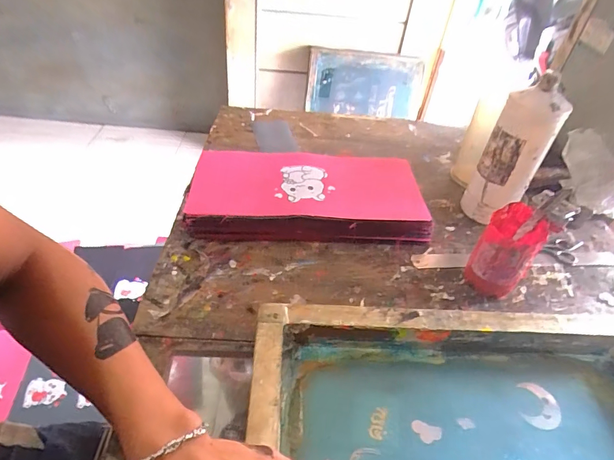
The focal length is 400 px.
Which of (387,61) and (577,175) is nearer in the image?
(577,175)

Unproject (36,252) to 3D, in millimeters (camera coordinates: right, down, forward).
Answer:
(-228, 19, 335)

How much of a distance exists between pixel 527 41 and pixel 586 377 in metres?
2.28

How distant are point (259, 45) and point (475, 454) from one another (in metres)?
1.59

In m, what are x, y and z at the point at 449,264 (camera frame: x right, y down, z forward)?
(0.208, 0.050, 0.581)

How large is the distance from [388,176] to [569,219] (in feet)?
0.96

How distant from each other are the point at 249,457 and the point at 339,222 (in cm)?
33.8

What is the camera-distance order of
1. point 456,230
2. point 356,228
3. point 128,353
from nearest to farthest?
point 128,353, point 356,228, point 456,230

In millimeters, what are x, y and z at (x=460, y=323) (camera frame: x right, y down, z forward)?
(176, 107, 456)

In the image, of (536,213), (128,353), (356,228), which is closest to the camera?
(128,353)

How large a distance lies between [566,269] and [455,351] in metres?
0.26

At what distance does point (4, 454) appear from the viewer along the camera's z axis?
38.9 cm

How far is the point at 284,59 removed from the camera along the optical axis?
1.41 m

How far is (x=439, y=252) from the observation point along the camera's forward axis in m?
0.60

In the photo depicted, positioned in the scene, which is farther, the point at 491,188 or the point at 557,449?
the point at 491,188

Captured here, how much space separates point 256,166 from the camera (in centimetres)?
64.0

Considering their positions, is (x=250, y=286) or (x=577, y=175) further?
(x=577, y=175)

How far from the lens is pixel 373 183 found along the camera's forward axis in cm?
61.3

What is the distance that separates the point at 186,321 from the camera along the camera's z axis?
0.47 meters

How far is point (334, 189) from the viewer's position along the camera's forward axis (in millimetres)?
612

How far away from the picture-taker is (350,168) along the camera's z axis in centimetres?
65.4

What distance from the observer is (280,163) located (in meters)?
0.65

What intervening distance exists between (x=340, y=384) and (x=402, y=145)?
20.54 inches
